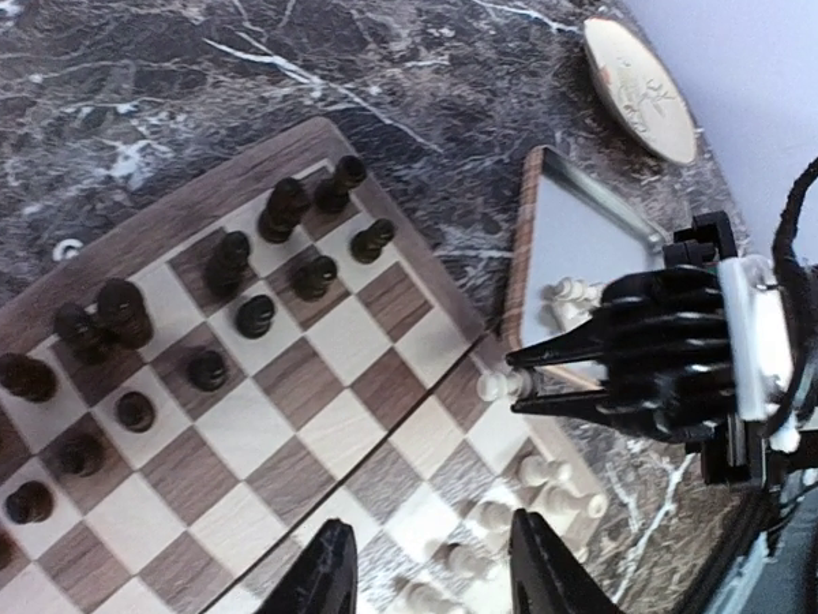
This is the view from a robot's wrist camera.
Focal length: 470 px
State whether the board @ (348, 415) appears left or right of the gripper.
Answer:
left
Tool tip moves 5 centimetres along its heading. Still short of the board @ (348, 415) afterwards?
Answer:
yes
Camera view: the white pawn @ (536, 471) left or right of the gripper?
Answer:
right
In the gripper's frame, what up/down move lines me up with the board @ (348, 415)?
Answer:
4.3 centimetres down
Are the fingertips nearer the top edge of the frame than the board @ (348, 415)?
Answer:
no
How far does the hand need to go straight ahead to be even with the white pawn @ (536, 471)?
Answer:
10.6 centimetres
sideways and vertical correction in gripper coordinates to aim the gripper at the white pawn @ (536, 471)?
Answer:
5.6 centimetres to the right, 9.2 centimetres down
